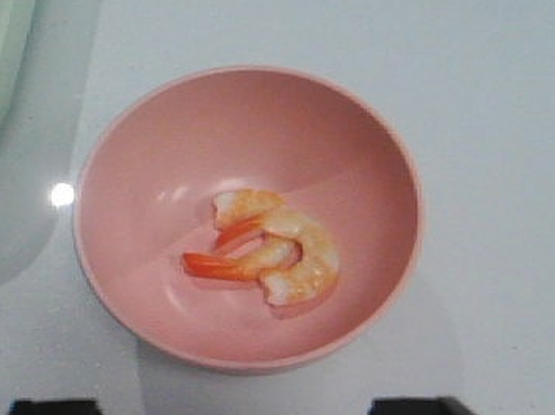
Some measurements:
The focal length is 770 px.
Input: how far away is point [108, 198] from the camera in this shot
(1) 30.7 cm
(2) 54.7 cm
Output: 1
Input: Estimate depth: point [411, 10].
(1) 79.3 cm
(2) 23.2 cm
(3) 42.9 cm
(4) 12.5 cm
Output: 3
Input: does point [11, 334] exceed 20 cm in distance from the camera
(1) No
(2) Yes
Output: 2
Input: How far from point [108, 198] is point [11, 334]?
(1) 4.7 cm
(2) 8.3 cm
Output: 2
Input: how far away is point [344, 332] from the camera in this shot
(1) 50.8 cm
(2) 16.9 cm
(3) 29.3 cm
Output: 3
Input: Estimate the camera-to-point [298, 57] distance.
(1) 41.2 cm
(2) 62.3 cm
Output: 1
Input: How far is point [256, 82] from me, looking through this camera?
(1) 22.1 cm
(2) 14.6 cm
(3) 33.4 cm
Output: 3
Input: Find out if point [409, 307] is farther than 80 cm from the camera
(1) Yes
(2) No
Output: 2
